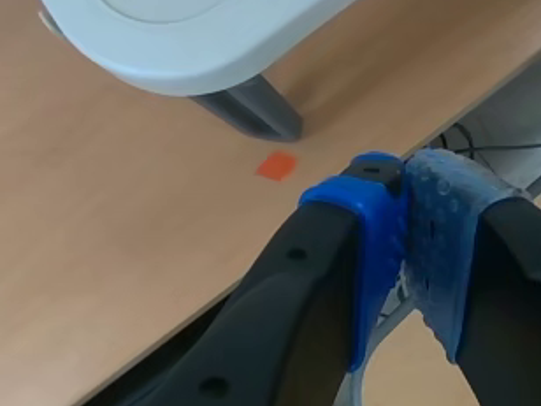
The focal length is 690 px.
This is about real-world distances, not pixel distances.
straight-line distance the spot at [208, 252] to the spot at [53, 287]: 0.118 metres
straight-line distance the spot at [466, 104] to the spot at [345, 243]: 0.390 metres
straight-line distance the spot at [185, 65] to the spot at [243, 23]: 0.028 metres
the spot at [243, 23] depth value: 0.267 metres
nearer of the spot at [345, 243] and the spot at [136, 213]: The spot at [345, 243]
